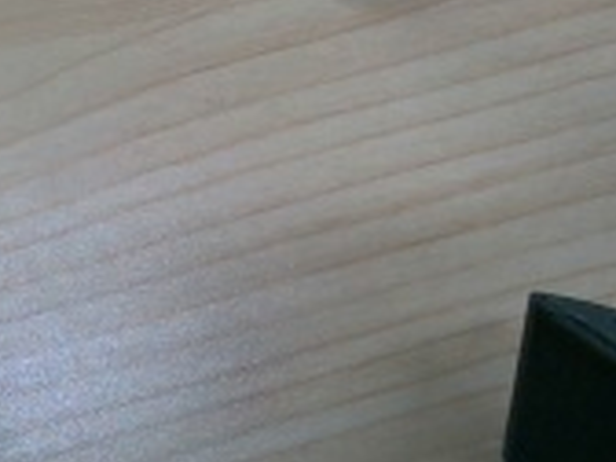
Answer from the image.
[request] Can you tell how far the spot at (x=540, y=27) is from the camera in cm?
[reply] 15.7 cm
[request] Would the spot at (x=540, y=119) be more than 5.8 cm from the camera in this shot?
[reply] Yes
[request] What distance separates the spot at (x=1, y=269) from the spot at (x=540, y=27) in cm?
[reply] 10.5 cm
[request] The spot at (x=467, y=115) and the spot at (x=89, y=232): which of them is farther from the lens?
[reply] The spot at (x=467, y=115)
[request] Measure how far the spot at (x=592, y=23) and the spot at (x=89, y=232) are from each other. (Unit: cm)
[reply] 9.9 cm
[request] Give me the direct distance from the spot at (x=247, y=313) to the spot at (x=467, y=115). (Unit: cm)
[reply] 5.4 cm
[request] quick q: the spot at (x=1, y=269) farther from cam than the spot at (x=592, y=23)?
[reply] No
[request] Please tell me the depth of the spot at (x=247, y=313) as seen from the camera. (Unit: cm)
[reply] 11.4 cm
